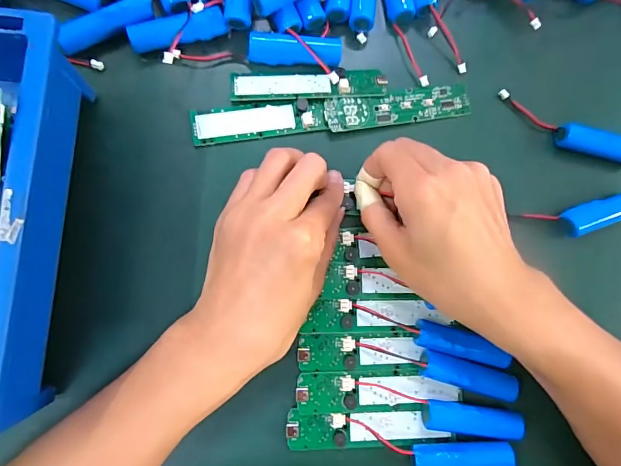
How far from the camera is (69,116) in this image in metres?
0.248

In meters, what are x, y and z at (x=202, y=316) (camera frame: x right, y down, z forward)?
(-0.063, 0.049, 0.245)

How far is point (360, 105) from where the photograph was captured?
305 millimetres

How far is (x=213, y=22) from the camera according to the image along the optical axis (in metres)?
0.292

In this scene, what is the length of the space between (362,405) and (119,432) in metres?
0.148

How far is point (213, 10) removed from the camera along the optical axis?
0.948 ft

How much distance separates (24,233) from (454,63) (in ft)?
1.009

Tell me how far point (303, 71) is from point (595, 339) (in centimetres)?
26.2

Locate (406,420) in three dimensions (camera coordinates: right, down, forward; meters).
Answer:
(0.067, 0.129, 0.286)

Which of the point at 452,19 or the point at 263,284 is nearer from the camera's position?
the point at 263,284

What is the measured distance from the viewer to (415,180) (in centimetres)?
23.1

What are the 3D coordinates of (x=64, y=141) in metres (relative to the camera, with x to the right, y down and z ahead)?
(-0.143, -0.054, 0.243)

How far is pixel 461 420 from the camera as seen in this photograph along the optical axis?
0.273 m

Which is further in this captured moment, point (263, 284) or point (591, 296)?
point (591, 296)

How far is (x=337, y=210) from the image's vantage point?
0.905 feet

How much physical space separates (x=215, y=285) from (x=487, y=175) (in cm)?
17.6

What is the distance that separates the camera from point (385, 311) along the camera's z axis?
293mm

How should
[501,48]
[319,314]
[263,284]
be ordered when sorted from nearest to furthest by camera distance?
[263,284] < [319,314] < [501,48]

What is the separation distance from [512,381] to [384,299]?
10.3 cm

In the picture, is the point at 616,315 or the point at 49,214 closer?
the point at 49,214

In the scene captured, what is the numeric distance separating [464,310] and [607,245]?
163mm

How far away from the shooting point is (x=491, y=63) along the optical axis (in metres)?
0.319

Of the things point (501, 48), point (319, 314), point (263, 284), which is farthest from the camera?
point (501, 48)
